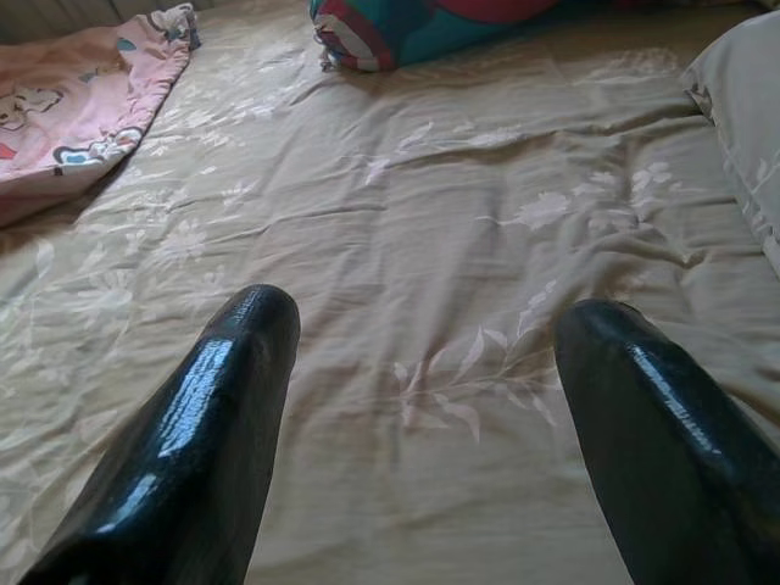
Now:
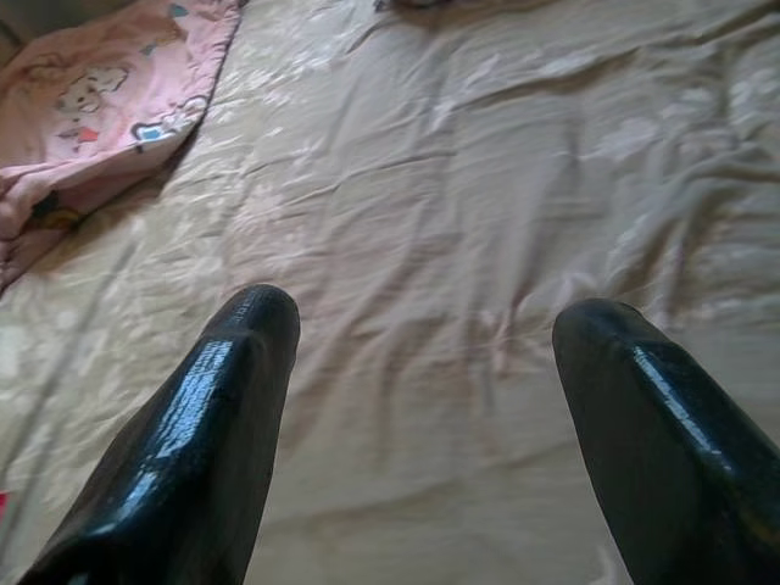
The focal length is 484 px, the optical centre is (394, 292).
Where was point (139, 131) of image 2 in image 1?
[62, 154]
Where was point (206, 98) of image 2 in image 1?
[141, 130]
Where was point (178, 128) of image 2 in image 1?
[106, 156]
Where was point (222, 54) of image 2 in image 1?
[165, 90]
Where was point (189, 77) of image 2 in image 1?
[127, 108]
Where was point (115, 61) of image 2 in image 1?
[49, 84]
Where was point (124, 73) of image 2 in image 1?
[58, 97]
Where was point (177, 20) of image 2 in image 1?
[123, 53]
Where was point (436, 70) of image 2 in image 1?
[374, 130]
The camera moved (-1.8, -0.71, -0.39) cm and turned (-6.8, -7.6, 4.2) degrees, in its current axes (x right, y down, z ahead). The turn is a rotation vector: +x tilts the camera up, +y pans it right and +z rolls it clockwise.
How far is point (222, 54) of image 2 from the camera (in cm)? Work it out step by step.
In image 1: (165, 90)
Lens distortion: small
With the camera's turn undone = (165, 90) rotated by (6.8, 7.6, -4.2) degrees = (213, 48)
Parallax in x = 213 - 222 = -9 px, too small to triangulate
Depth: about 92.5 cm
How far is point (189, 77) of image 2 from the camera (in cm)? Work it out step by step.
In image 1: (127, 108)
Lens distortion: small
With the camera's turn undone = (127, 108) rotated by (6.8, 7.6, -4.2) degrees = (180, 71)
Parallax in x = 180 - 189 = -9 px, too small to triangulate
Depth: about 89.8 cm
